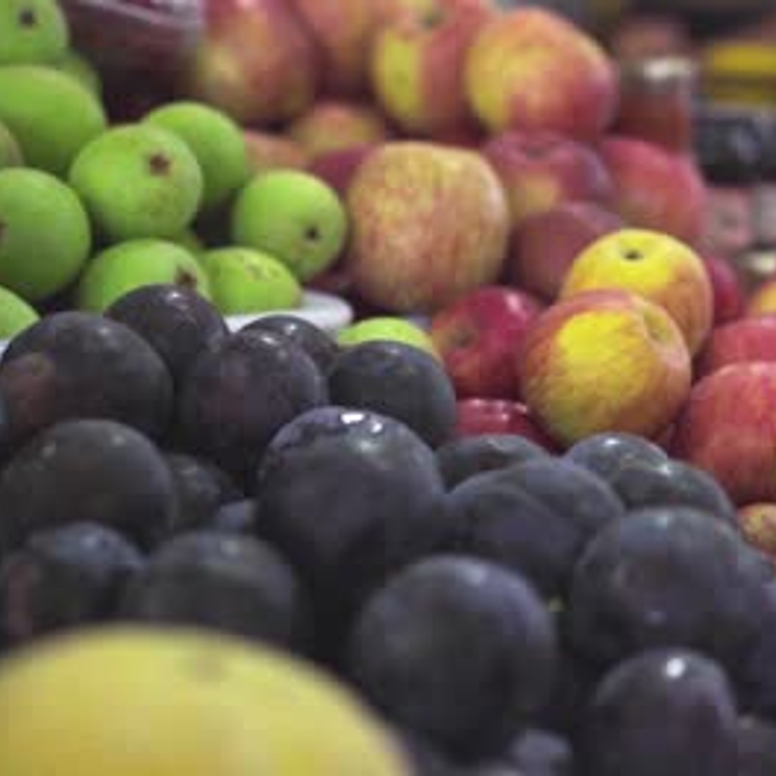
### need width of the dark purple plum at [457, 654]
Roughly 0.052 m

